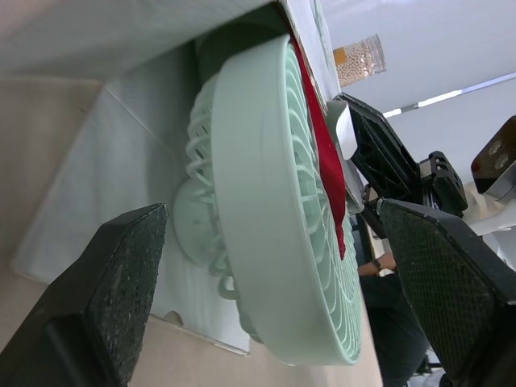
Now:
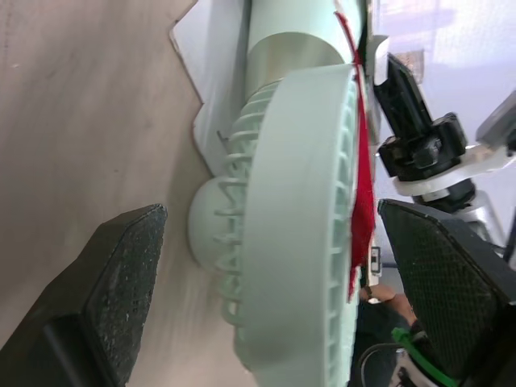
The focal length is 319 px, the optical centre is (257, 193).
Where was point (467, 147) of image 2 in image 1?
[469, 197]
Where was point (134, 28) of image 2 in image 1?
out of view
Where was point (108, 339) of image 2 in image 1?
on the gripper
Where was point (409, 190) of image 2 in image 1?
hidden
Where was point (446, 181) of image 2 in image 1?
hidden
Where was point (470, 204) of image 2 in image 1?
hidden
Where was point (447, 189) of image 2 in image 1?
hidden
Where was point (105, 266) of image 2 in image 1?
on the gripper
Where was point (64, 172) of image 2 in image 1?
out of view
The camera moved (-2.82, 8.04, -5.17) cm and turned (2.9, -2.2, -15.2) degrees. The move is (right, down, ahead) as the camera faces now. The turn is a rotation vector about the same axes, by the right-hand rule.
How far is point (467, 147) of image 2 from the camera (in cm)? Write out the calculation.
Same point in image 1: (469, 197)
Lens distortion: small
Without the rotation = (469, 197) rotated by (-2.9, 2.2, 15.2) degrees = (477, 272)
Disparity in y = 272 - 147 = 125 px
Pixels from centre = 272 - 193 = 79 px
Depth = (focal length · move down - pixels from centre · move ahead) / disparity = (319 · 8.04 - 79 · (-5.17)) / 125 = (2564.76 - (-408.43)) / 125 = 2973.19 / 125 = 23.8 cm
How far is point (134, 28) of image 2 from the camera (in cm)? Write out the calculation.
Same point in image 1: out of view, so can't triangulate
Estimated depth ≈ 11.4 cm
